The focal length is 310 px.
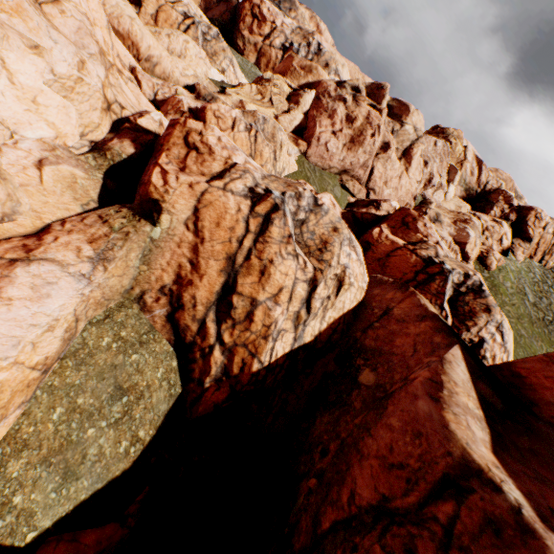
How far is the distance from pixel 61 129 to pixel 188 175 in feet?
16.7

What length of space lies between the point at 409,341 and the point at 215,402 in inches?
334

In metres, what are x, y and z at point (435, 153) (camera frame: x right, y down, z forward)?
(16.86, -13.15, 32.38)

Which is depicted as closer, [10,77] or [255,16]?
[10,77]

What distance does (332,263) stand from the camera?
43.7 ft

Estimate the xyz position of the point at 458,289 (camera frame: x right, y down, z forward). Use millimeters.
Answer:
(10748, 703, 18291)

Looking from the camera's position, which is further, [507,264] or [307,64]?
[507,264]

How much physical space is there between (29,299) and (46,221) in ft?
10.9

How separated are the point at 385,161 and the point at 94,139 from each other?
2214 centimetres

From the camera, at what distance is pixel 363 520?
27.3ft

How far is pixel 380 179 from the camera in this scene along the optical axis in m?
26.3

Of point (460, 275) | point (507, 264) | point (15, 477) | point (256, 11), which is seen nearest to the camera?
point (15, 477)

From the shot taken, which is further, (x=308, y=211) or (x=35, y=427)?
(x=308, y=211)

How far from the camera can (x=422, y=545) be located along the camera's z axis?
7.04m

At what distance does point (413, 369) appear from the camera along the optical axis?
472 inches

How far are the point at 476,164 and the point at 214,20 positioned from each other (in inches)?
2660

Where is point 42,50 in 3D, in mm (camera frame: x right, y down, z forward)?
(-8457, -8195, 10701)

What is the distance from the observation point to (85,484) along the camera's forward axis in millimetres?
8370

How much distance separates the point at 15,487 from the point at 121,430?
2.56 m

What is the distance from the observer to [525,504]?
7324 mm

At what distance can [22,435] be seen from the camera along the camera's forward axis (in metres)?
7.80

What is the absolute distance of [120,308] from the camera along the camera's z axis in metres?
10.9

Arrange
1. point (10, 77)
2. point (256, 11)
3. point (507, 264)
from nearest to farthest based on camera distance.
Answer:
point (10, 77), point (507, 264), point (256, 11)
